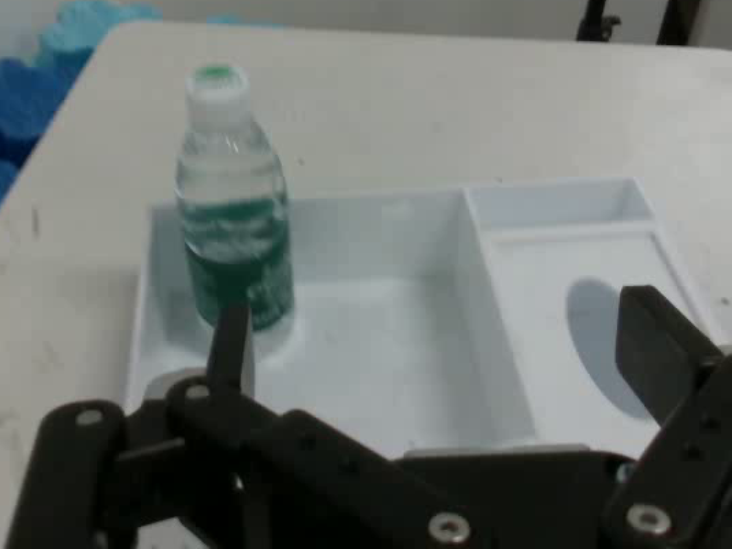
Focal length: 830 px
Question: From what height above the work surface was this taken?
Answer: roughly 42.2 centimeters

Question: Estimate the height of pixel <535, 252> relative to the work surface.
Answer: roughly 7.9 centimeters

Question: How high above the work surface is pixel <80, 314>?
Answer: roughly 0.0 centimeters

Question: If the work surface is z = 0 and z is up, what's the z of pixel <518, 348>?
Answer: roughly 8.0 centimeters

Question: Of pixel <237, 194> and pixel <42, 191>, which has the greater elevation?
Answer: pixel <237, 194>

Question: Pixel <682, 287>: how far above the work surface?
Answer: roughly 7.9 centimeters

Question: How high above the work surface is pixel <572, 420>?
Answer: roughly 7.8 centimeters

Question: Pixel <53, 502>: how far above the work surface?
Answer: roughly 31.8 centimeters

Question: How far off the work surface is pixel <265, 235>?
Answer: roughly 11.2 centimeters

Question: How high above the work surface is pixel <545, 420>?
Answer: roughly 7.8 centimeters

